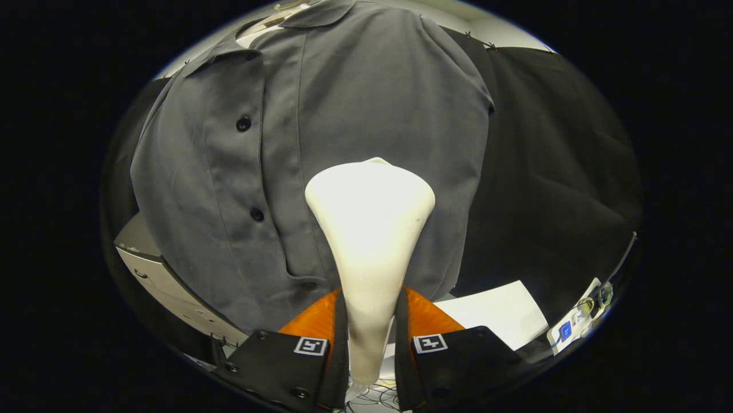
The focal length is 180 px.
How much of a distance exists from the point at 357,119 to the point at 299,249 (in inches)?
6.46

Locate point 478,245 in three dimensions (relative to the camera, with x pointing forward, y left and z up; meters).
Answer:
(1.016, -0.681, -0.263)

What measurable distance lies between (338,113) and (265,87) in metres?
0.092

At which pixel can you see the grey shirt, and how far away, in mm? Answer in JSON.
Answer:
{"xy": [366, 97], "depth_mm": 149}

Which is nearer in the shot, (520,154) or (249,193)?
(249,193)

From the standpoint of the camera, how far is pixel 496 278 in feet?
3.095

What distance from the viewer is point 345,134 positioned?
159 mm

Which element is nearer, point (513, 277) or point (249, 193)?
point (249, 193)

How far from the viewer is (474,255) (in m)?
1.050

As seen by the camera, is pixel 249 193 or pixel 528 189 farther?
pixel 528 189

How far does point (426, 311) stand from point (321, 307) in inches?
2.89

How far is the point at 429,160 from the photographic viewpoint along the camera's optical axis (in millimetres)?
187

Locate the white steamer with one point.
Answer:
(369, 229)

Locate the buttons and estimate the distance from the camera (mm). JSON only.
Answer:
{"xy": [257, 214], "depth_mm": 167}

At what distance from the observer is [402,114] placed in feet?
0.535

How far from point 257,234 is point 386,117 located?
19.8 centimetres

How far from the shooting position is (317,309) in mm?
106

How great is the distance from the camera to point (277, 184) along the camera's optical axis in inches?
6.45

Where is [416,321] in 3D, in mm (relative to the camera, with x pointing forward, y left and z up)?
(90, -27, -78)

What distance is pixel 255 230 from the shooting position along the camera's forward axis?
17.4 cm
